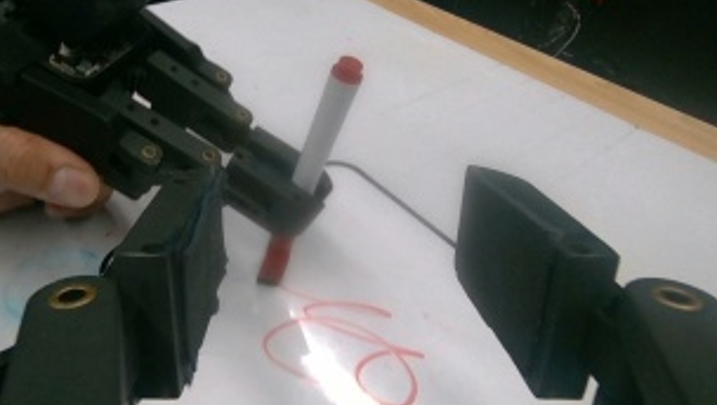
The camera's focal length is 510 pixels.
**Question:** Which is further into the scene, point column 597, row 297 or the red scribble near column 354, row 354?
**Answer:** The red scribble near column 354, row 354

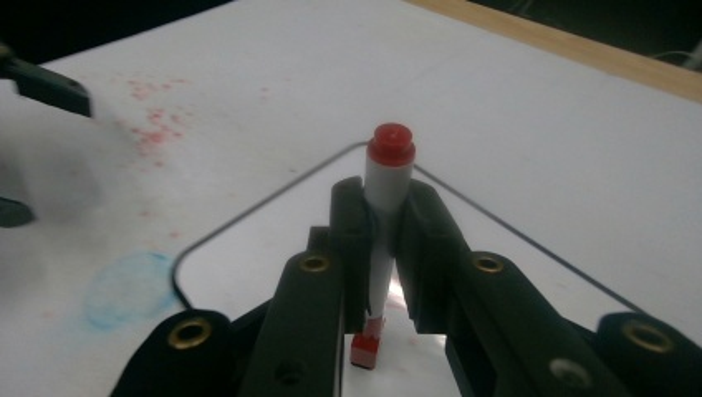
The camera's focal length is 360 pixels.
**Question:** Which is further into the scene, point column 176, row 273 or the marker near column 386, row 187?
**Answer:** Point column 176, row 273

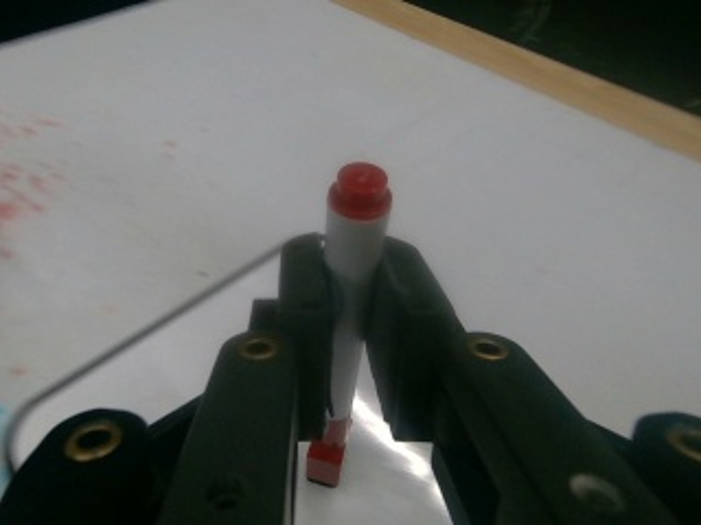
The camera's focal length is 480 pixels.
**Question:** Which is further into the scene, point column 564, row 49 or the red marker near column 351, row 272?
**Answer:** Point column 564, row 49

